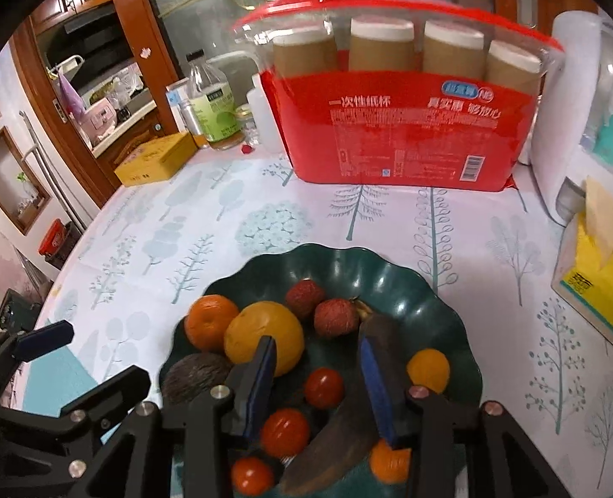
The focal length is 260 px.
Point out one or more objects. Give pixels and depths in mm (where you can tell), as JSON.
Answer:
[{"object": "dark green scalloped plate", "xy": [406, 279], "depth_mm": 187}, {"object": "yellow citrus", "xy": [266, 319], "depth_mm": 159}, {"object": "white appliance", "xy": [572, 109]}, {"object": "dark banana", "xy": [338, 445], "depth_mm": 116}, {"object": "yellow tissue box", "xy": [602, 288]}]

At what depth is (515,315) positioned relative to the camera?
16.8 centimetres

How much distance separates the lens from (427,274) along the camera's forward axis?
21.3 centimetres

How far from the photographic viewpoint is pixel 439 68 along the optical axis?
16.4 centimetres

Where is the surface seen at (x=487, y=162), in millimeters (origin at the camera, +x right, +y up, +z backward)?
(196, 102, -224)

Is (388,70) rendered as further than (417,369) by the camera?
Yes

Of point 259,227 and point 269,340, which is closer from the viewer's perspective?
point 269,340

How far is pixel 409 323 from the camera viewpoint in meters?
0.175

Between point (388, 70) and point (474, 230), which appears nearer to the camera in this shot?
point (388, 70)

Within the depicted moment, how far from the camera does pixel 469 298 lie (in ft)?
0.623

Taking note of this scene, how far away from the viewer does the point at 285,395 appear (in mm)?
166

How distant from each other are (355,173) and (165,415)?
28.2 cm

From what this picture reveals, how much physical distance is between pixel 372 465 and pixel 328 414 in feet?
0.158

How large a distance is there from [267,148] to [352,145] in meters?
0.185

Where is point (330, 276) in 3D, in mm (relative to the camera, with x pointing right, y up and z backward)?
(20, -23, -212)

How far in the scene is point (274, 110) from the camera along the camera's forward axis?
0.807ft

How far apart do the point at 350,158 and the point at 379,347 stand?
8.48 inches

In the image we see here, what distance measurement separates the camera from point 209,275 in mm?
260
